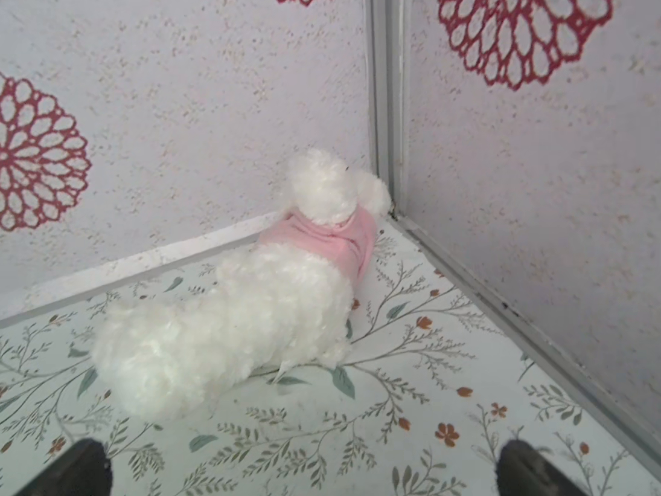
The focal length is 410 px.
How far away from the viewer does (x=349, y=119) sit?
1.885ft

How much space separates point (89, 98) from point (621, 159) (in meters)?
0.506

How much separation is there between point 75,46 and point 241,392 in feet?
1.218

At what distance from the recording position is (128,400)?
24.3 cm

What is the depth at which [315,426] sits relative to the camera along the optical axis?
32.8 centimetres

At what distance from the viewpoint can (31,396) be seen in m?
0.374

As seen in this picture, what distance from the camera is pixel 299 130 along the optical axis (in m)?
0.551

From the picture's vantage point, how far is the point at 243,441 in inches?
12.70

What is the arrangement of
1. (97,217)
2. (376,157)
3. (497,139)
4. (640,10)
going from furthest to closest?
(376,157), (97,217), (497,139), (640,10)

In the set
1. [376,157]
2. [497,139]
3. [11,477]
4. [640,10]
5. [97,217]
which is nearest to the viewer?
[640,10]

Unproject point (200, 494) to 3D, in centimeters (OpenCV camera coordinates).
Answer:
(-9.6, 16.7, 29.4)

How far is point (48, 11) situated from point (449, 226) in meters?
0.502

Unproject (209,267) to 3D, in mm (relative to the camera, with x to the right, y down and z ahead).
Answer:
(-154, 23, 504)

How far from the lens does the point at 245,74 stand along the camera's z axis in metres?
0.486

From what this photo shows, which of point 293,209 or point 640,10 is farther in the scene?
point 293,209

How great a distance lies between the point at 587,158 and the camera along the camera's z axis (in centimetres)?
33.8

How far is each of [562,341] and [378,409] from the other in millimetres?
210

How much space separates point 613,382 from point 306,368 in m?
0.271

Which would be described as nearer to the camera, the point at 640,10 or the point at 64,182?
the point at 640,10

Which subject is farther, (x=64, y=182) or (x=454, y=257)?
(x=454, y=257)

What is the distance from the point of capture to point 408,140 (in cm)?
56.5

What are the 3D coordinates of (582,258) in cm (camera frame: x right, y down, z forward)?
(21.8, 0.8, 37.0)

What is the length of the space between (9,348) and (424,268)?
0.466m
